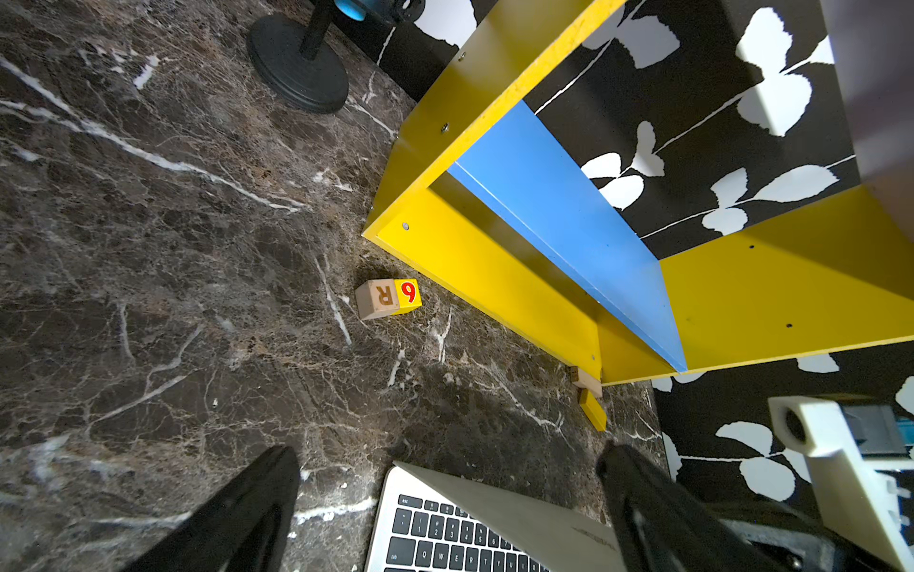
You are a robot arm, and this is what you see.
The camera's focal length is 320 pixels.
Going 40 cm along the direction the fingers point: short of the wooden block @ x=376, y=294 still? Nope.
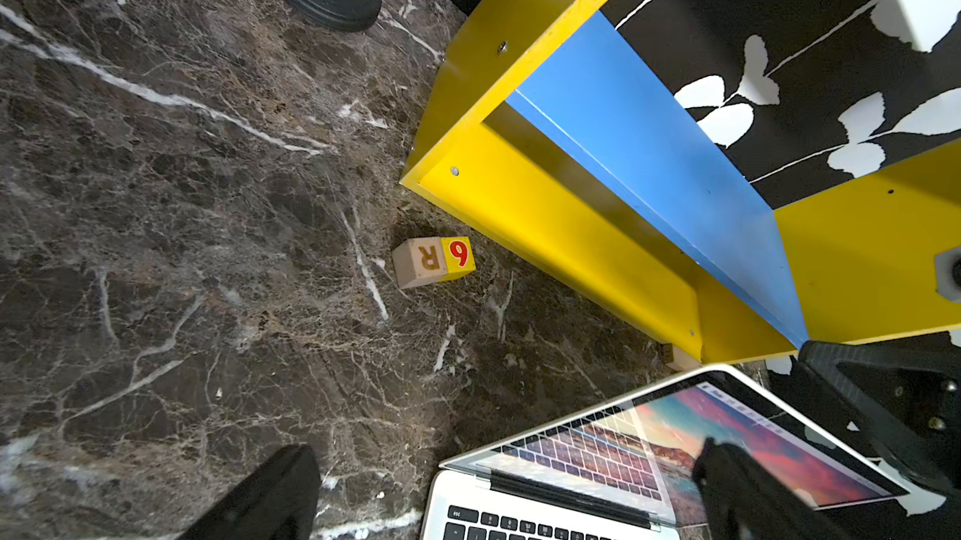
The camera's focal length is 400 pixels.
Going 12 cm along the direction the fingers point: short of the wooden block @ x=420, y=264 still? Yep.
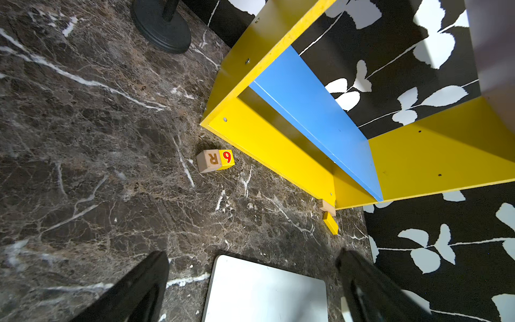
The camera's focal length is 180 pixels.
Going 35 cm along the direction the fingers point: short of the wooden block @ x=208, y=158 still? Nope.
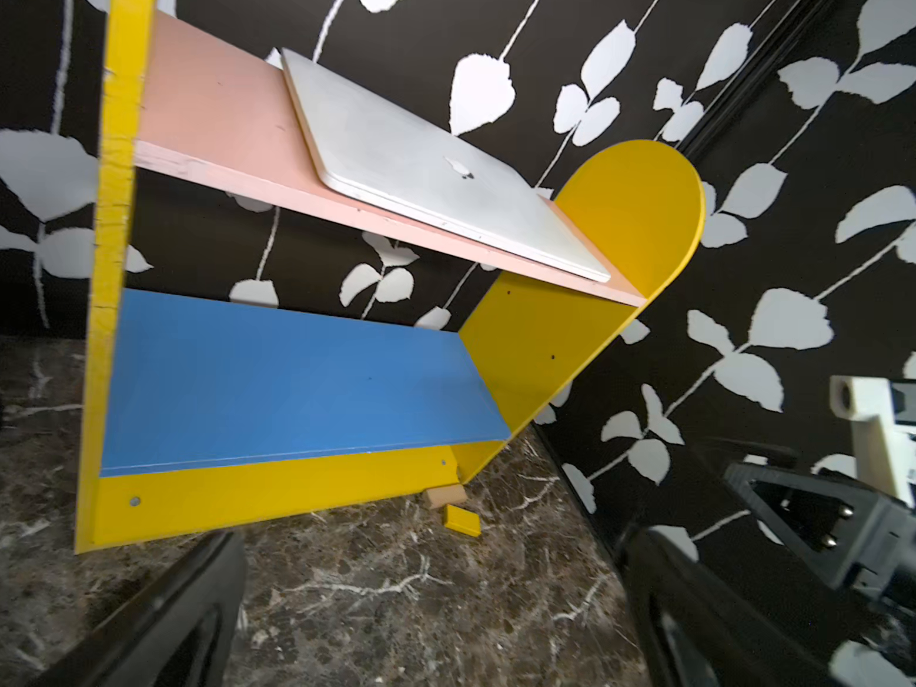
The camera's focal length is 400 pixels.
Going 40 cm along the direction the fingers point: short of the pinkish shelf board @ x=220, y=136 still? Nope.
